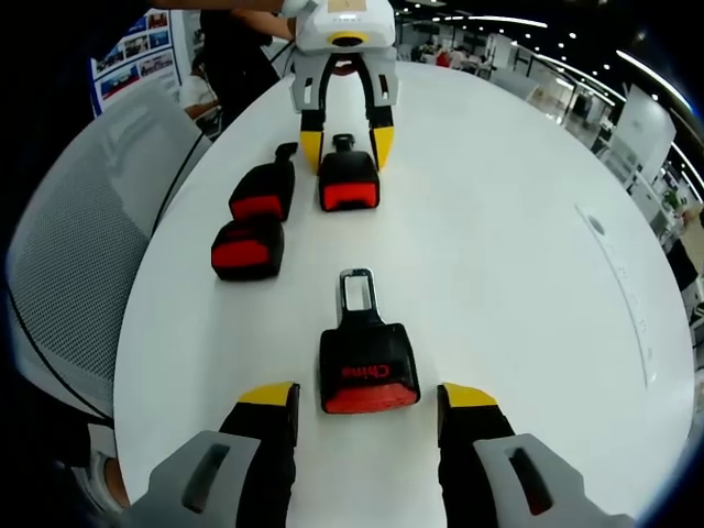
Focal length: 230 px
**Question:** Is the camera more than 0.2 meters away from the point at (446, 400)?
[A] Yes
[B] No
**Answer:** [B]

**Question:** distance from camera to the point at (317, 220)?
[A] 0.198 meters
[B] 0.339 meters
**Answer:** [A]

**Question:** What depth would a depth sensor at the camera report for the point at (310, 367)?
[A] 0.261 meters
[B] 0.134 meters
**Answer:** [B]

